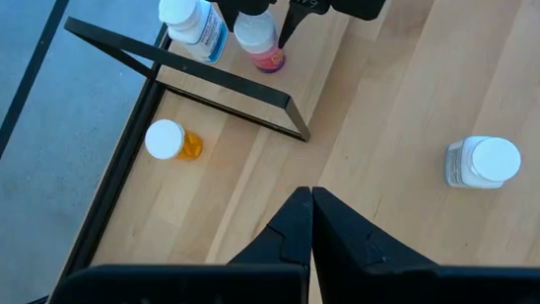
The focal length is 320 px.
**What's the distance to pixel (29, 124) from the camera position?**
143 centimetres

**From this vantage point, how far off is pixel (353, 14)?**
24 centimetres

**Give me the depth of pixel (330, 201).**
9 centimetres

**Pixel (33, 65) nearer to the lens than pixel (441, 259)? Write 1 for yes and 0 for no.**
0

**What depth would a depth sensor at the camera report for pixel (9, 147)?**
143 centimetres

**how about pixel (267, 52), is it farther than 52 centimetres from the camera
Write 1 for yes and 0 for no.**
0

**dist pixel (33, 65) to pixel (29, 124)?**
28 centimetres

